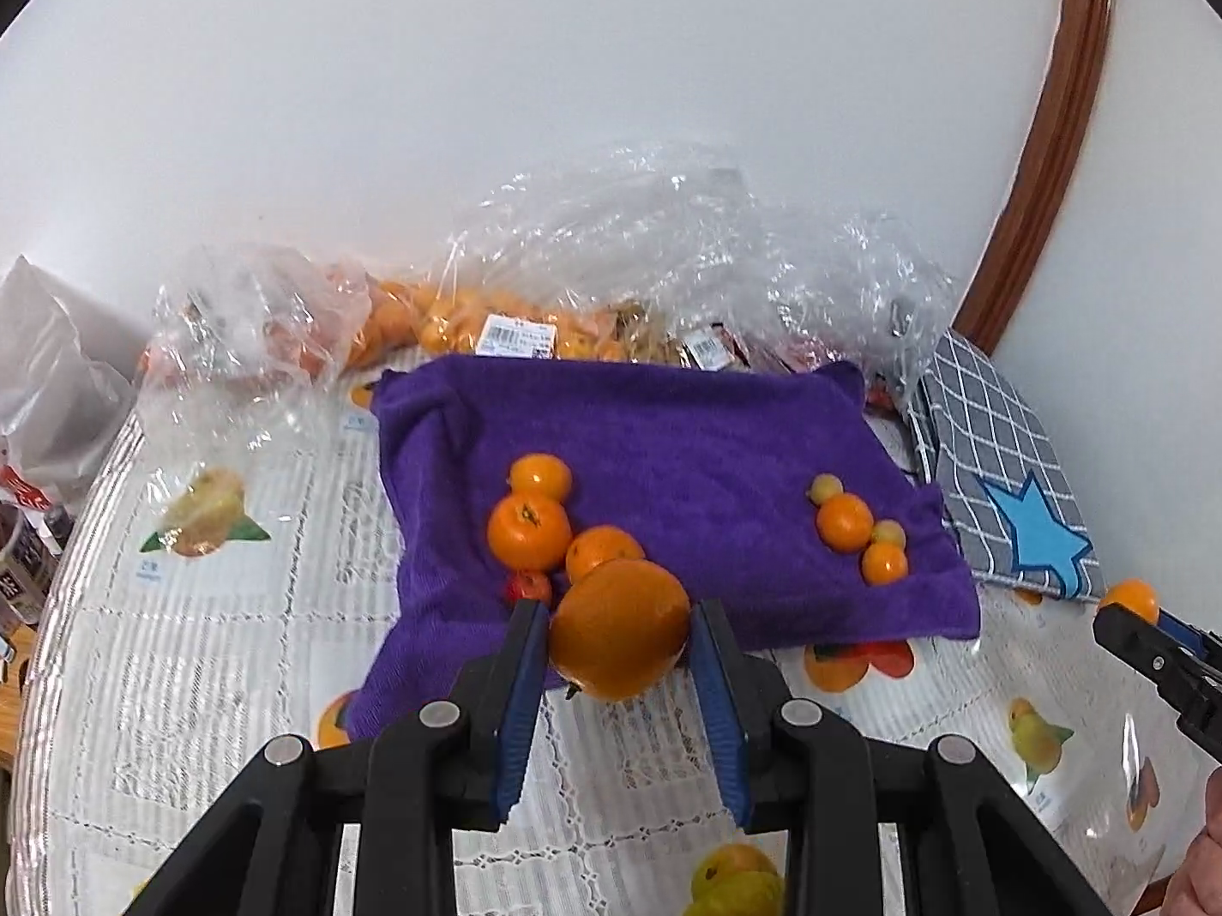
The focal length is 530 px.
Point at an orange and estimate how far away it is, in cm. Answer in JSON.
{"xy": [618, 629], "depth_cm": 11.6}
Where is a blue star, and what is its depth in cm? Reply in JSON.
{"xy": [1043, 545], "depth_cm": 36.1}
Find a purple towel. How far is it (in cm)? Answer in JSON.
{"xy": [704, 463], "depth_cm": 36.5}
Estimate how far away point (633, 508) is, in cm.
31.9
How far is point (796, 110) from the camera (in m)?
0.41
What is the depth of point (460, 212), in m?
0.41
